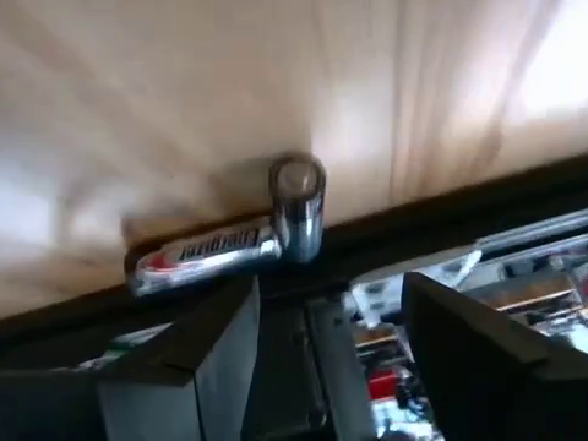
Question: Estimate the distance between the camera and point [353, 108]. Report lengths in m. Return JSON.
Answer: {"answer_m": 0.092}

Question: Less than 0.03 meters between the lens and point [496, 397]? Return JSON.
Answer: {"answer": false}

Question: Check which of point [453, 185] and point [462, 348] is farther from the camera. Return JSON.
Answer: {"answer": "point [453, 185]"}

Question: how far away is point [39, 185] from the camera in this shot
Report lengths in m. Return JSON.
Answer: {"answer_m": 0.092}

Question: Judging from the image, how far is point [284, 41] from point [453, 185] in m? Return JSON.
Answer: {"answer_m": 0.103}

Question: At what distance from the camera does point [284, 41] appear in m? Return JSON.
Answer: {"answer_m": 0.070}

Question: Give the 3D distance separating point [70, 43] and point [462, 348]. Report lengths in m. Return JSON.
Answer: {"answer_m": 0.085}

Question: Looking at this photo, what's the depth of point [70, 43] in m? Return JSON.
Answer: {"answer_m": 0.061}

